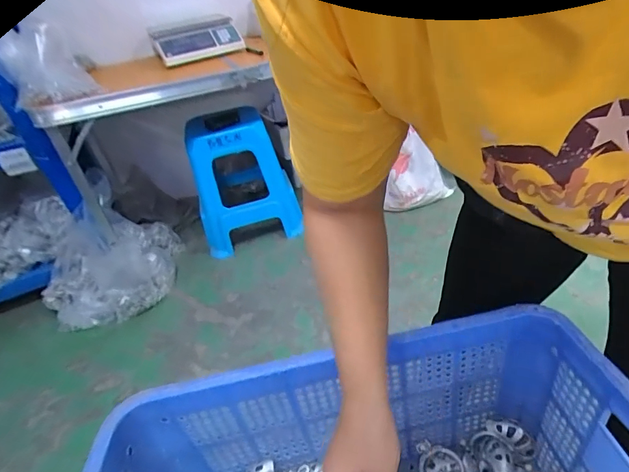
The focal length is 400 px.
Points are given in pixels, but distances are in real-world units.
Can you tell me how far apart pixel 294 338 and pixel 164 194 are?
80.7cm

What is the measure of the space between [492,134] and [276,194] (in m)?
1.26

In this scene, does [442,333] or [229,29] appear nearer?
[442,333]

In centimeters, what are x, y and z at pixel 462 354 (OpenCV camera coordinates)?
(18.2, 14.6, 47.2)

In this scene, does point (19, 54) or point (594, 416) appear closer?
point (594, 416)

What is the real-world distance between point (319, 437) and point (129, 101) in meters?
1.00

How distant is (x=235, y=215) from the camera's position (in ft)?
4.70

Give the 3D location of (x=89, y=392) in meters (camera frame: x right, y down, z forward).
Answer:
(-0.585, 0.412, 1.117)

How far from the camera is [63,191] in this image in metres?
1.09

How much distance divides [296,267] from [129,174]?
65.5 cm

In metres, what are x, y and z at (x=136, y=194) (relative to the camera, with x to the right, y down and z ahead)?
(-0.606, -0.140, 1.453)

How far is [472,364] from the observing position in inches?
19.10

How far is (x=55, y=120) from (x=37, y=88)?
0.234ft

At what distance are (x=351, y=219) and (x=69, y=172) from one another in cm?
92.0

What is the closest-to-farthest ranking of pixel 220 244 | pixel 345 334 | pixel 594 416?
pixel 345 334
pixel 594 416
pixel 220 244

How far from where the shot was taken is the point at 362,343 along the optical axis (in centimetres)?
35.6

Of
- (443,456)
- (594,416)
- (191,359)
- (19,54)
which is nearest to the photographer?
(594,416)

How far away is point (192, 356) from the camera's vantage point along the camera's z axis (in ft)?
3.81

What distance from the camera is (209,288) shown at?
136.3cm

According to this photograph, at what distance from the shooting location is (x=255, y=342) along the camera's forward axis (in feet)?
3.91

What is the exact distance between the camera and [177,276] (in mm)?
1387

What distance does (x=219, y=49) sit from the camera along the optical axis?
130.2 cm

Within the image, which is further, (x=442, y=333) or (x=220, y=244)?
(x=220, y=244)
